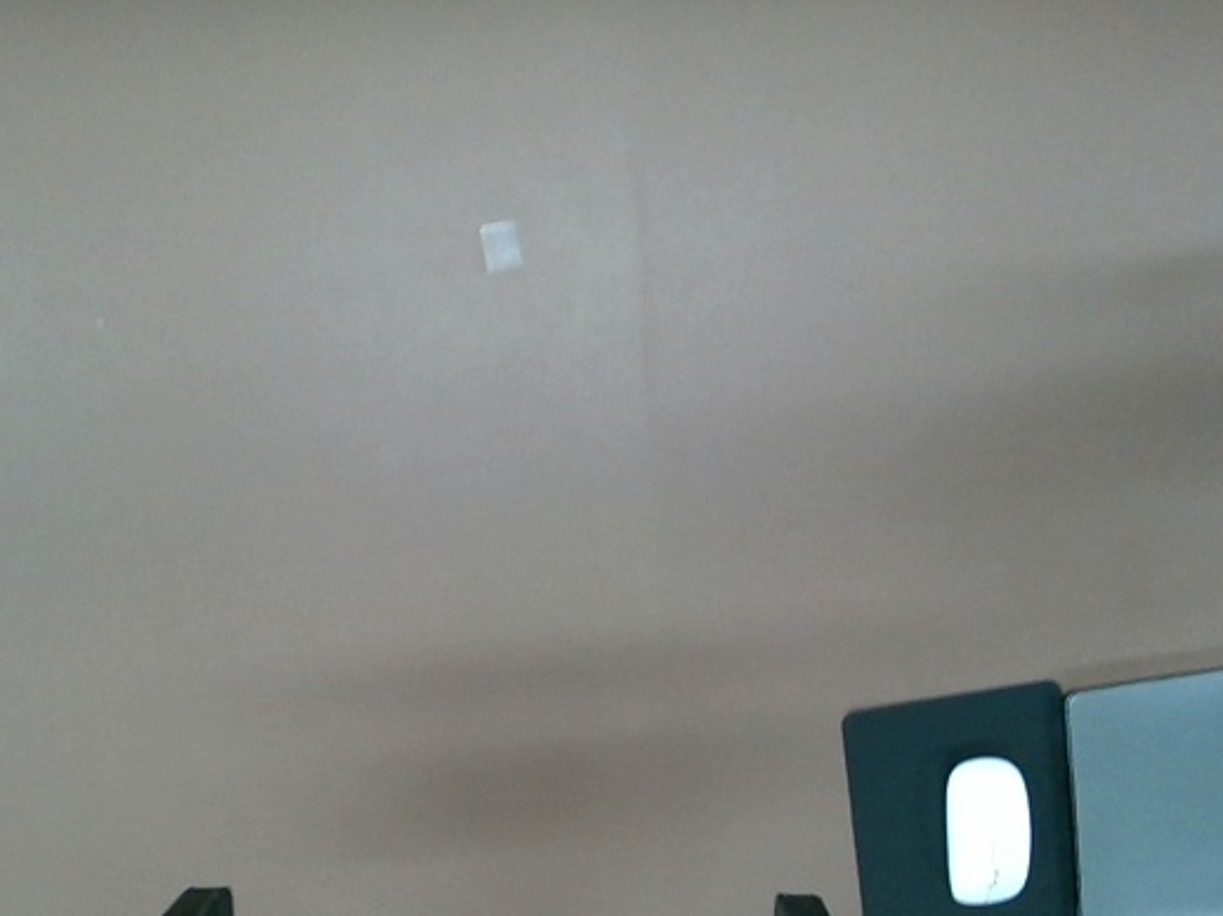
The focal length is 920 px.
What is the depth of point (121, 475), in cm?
63.8
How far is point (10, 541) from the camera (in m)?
0.644
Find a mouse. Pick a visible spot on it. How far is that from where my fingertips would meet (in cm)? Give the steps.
Where the fingertips would meet: at (507, 913), depth ≈ 16.4 cm
Mouse: at (988, 834), depth ≈ 66.5 cm
Ahead = object depth - fingertip depth = 66.5 - 16.4 = 50.1 cm
Right of the fingertips ≈ 32.0 cm
Down from the fingertips ≈ 13.3 cm
Straight-line distance = sqrt(ahead^2 + right^2 + down^2) = sqrt(50.1^2 + 32.0^2 + 13.3^2) = 60.9 cm
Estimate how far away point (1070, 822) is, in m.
0.674
